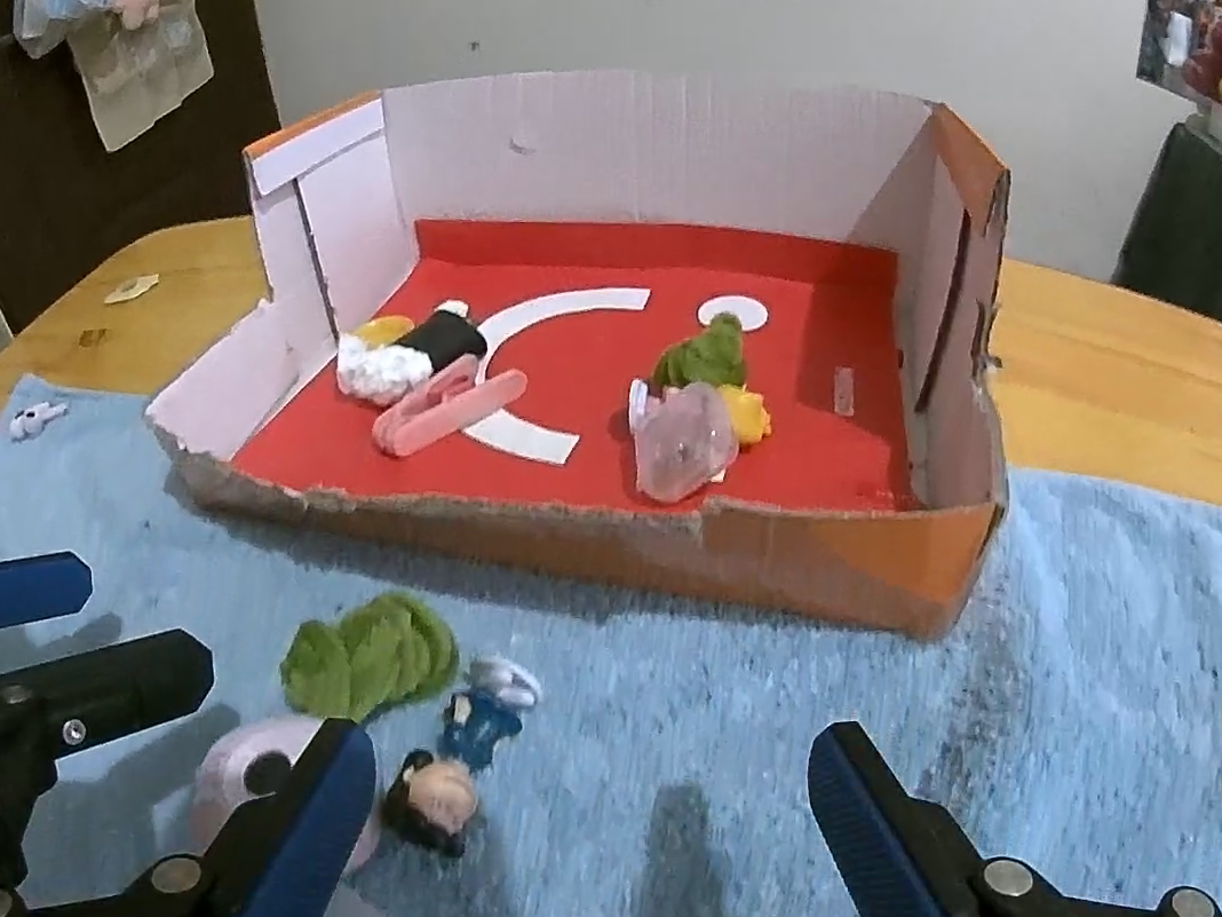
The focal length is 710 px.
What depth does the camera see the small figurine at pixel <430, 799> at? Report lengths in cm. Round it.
15 cm
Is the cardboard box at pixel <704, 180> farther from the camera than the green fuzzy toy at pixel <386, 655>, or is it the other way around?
the cardboard box
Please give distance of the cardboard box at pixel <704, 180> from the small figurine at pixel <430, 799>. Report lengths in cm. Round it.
29 cm
